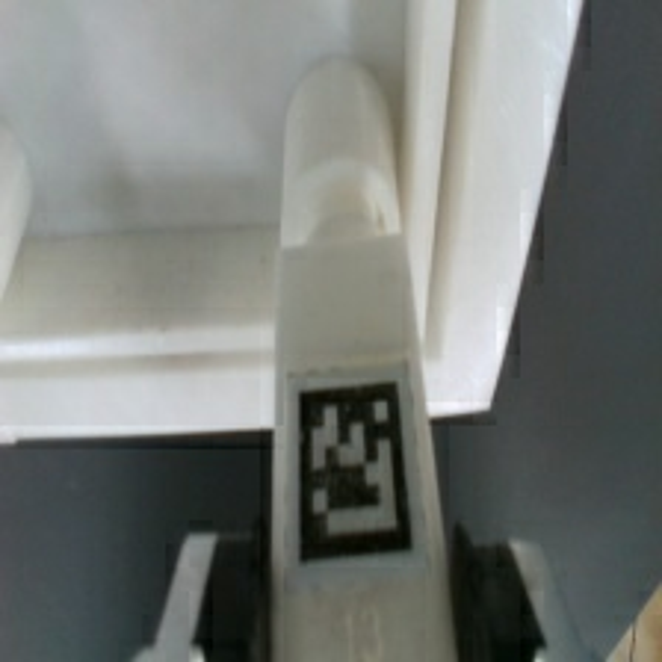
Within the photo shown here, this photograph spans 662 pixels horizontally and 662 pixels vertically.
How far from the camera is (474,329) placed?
0.471ft

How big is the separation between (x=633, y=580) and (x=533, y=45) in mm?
281

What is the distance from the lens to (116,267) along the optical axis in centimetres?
15.6

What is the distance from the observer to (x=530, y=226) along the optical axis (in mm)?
125

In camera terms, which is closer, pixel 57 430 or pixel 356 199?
pixel 356 199

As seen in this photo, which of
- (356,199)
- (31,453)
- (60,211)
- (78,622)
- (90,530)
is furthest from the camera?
(78,622)

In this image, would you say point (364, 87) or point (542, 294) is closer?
point (364, 87)

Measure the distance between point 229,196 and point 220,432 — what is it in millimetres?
87

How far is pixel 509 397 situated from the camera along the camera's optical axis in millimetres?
211

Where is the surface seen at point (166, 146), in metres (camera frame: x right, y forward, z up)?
(-0.053, 0.147, 0.032)

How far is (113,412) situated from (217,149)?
0.064m

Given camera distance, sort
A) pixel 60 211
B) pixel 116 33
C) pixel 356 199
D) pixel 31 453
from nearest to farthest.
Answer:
pixel 356 199
pixel 116 33
pixel 60 211
pixel 31 453

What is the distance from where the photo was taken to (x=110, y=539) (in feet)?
0.884

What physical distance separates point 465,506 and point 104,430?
0.181m

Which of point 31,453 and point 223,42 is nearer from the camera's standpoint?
point 223,42

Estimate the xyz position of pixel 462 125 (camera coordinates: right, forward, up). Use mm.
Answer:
(30, 112, 27)

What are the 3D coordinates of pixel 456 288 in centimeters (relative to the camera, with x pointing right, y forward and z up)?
(3.5, 13.6, 0.6)

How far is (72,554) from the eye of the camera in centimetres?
27.7

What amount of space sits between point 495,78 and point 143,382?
0.119 meters

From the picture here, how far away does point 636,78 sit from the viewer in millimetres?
140

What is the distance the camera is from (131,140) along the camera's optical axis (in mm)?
146

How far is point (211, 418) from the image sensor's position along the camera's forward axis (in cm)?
16.4

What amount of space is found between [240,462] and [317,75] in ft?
0.439
